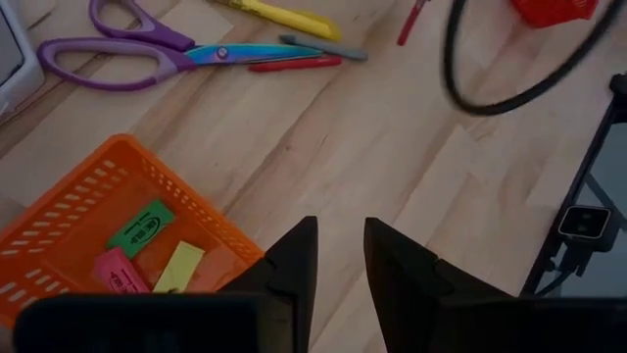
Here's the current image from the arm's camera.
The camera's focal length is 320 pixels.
**Question:** Were the yellow stick @ x=284, y=18 swapped with the green eraser, would the yellow stick @ x=284, y=18 move toward the right side of the frame?
(A) no
(B) yes
**Answer:** (A)

**Question:** One statement says the green eraser is right of the image centre; another says it is left. Which should be accepted, the second or the first?
(A) the first
(B) the second
**Answer:** (B)

